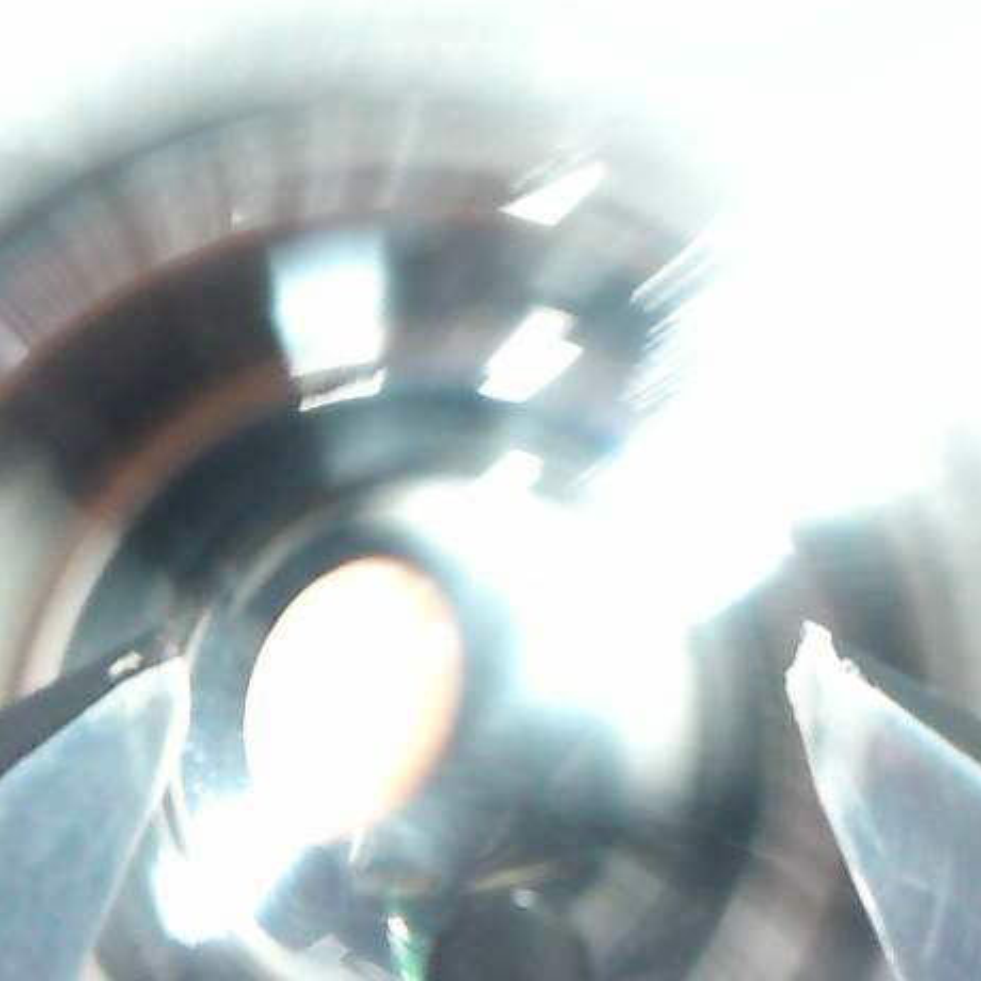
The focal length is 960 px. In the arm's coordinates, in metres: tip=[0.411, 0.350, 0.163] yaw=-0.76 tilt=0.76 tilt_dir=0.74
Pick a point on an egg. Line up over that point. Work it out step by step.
Egg: at (352, 694)
Spot straight below the gripper: (453, 749)
Offset right in the image ~ -0.028 m
Offset up in the image ~ 0.013 m
Image right, in the arm's axes = (cos(yaw), sin(yaw)) = (cos(-0.76), sin(-0.76)) = (0.725, -0.689)
Image up, in the arm's axes = (-sin(yaw), cos(yaw)) = (0.689, 0.725)
Move = offset right * image right + offset up * image up = -0.028 * (0.725, -0.689) + 0.013 * (0.689, 0.725) = (-0.011, 0.029) m
Goal = tip + move = (0.411, 0.350) + (-0.011, 0.029) = (0.400, 0.379) m
Distance to move = sqrt((-0.011)**2 + 0.029**2) = 0.031 m
Lined up already (within 0.02 m)? 0.031 >= 0.02, so no
